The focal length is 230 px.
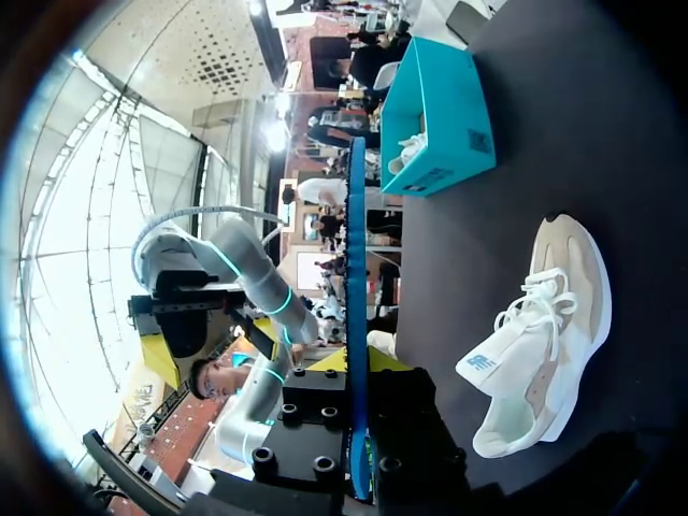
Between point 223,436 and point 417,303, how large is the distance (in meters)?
0.688

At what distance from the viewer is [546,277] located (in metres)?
0.156

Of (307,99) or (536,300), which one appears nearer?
(536,300)

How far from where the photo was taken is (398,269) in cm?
264.3

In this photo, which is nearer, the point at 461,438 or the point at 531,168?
the point at 531,168

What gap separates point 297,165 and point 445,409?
614.0 centimetres

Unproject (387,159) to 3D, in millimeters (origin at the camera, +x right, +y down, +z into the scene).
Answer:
(87, -330, 654)

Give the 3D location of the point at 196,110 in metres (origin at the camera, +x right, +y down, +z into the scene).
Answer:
(-4.301, -4.065, 3.702)

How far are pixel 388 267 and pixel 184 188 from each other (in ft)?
16.403

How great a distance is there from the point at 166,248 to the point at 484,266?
508 mm

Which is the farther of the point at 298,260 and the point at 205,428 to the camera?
the point at 298,260

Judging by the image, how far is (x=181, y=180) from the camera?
12.465 ft

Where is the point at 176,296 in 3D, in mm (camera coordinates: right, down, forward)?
(-176, 30, 164)

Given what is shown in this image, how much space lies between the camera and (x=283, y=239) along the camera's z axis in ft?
20.027

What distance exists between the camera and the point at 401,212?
2.850m

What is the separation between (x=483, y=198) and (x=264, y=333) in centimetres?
42.0

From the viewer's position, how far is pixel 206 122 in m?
3.997

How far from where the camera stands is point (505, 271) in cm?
31.8

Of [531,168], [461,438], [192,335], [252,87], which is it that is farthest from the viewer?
[252,87]

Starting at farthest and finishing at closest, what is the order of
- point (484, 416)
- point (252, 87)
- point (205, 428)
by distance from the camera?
point (252, 87)
point (205, 428)
point (484, 416)

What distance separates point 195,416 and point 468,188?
12.872 feet

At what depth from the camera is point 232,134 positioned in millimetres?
4483

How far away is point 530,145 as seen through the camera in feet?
0.757
